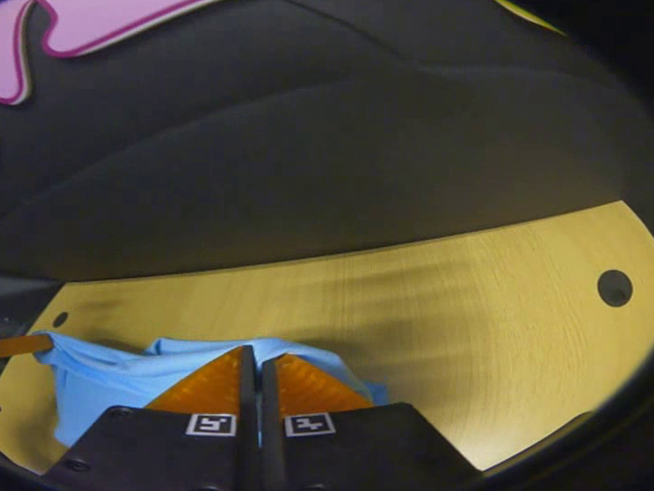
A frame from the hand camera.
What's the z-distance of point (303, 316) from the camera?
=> Looks like 30.3 centimetres.
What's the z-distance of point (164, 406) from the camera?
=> Looks like 6.8 centimetres.
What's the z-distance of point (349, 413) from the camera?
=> Looks like 7.3 centimetres.
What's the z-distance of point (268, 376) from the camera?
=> Looks like 10.7 centimetres.
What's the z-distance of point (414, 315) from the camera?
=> Looks like 27.0 centimetres.
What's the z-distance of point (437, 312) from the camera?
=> Looks like 26.3 centimetres.
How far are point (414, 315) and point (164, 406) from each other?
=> It's about 25.1 centimetres.
